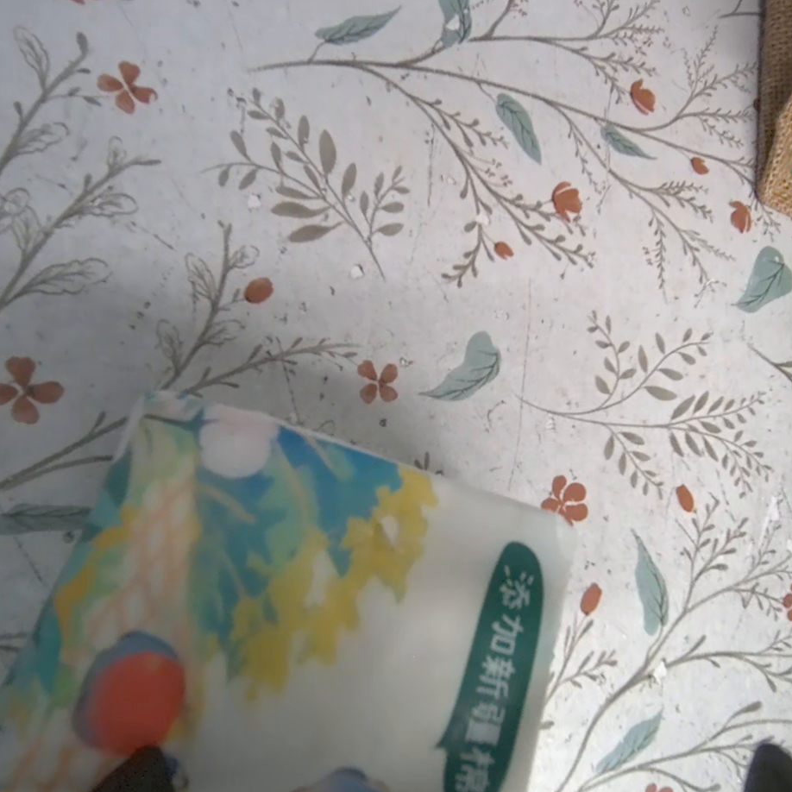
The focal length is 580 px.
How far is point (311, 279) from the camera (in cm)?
15.9
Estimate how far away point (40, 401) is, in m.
0.13
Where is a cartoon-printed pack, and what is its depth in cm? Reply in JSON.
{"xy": [302, 607], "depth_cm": 9.6}
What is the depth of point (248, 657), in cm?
9.2
